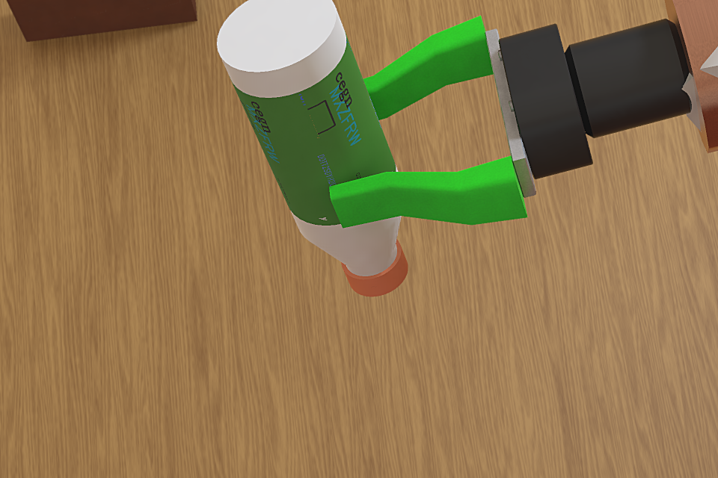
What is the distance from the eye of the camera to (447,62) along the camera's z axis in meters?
0.82

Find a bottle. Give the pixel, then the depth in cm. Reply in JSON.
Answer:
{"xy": [314, 127], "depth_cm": 75.8}

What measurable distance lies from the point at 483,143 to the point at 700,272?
27.8 centimetres

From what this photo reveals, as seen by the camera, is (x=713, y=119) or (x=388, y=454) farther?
(x=388, y=454)

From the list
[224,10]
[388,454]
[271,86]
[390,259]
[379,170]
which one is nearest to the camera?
[271,86]

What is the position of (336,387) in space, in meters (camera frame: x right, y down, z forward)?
(-0.023, 0.157, 1.889)

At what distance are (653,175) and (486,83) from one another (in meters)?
0.21

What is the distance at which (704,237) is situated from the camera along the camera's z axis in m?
1.93

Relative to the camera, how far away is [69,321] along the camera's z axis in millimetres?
1932

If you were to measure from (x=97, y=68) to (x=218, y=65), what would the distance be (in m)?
0.14

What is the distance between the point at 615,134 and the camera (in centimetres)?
197.8

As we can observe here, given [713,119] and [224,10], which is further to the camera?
[224,10]

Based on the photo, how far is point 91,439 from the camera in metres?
1.88

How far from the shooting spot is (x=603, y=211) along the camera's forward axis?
1.95 m

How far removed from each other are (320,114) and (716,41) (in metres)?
0.17

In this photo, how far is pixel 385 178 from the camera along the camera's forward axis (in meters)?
0.78

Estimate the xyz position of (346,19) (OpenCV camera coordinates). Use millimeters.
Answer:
(-14, -252, 2049)

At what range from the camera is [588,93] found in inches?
30.32
